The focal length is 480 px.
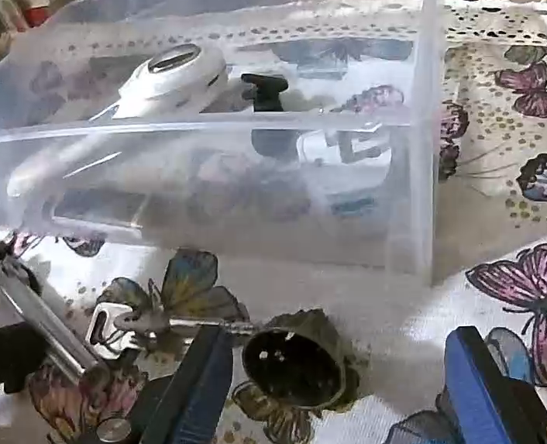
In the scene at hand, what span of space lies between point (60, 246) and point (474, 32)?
275mm

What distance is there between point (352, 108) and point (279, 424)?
0.165 m

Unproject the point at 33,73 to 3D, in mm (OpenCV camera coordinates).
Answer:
(-164, -98, 284)

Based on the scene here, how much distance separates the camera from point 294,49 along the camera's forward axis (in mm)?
305

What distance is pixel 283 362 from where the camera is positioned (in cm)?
14.8

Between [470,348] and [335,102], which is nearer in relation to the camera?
[470,348]

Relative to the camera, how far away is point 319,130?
0.129 m

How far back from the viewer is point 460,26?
27.1cm

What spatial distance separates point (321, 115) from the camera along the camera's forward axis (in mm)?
128

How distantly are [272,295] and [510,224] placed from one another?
98 mm

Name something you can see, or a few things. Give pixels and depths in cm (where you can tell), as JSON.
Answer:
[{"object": "silver metal rod", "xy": [37, 308], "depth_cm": 19.8}, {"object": "black clip", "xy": [263, 91], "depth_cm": 24.2}, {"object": "clear plastic bin", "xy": [411, 172]}, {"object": "dark round cap", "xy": [297, 363], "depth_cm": 14.8}, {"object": "key", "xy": [163, 323], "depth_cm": 18.9}]

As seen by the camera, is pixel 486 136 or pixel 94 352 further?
pixel 486 136

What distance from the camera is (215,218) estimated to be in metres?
0.183

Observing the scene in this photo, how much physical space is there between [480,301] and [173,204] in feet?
0.393

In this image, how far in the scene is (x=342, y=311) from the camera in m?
0.170

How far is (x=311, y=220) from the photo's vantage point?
165mm

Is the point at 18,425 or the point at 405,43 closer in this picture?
the point at 18,425

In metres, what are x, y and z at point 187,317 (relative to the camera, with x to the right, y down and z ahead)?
(-0.035, 0.038, 0.188)
